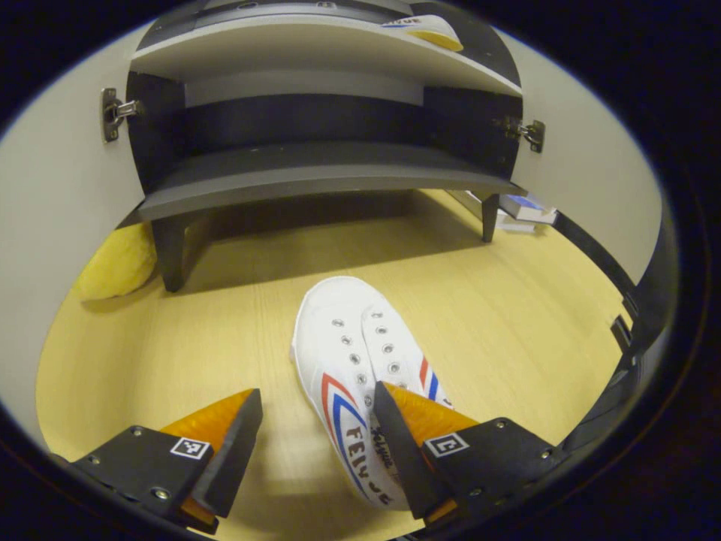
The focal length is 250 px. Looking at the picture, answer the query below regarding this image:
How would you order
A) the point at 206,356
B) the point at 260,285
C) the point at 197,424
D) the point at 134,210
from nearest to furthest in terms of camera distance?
the point at 197,424 < the point at 134,210 < the point at 206,356 < the point at 260,285

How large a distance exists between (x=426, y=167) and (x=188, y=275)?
0.315 m

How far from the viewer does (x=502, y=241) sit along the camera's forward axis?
38.9cm

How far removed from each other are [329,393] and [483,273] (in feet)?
0.895

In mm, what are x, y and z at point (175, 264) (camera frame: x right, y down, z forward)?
(-192, -8, 197)

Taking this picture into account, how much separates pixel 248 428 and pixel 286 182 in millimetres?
194

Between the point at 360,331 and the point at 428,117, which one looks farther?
the point at 428,117

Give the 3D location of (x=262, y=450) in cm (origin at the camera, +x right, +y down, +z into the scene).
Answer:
(-6.4, 15.4, 12.0)

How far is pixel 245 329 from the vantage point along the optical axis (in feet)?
0.656

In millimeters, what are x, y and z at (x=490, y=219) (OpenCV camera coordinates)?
(214, -91, 343)

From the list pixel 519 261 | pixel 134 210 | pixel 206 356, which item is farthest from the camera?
pixel 519 261

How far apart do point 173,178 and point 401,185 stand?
0.757 feet

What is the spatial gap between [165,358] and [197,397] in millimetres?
57

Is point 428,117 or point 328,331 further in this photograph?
point 428,117

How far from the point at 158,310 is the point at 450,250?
39.0 centimetres

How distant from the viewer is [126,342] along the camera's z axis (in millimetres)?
149

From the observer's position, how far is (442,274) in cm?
29.5

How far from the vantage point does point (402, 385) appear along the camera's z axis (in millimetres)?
147

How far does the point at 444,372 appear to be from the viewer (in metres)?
0.194

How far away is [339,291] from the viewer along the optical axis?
20.4 cm

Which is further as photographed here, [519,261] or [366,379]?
[519,261]

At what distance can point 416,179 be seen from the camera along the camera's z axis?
211mm

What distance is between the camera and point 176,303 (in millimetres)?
202
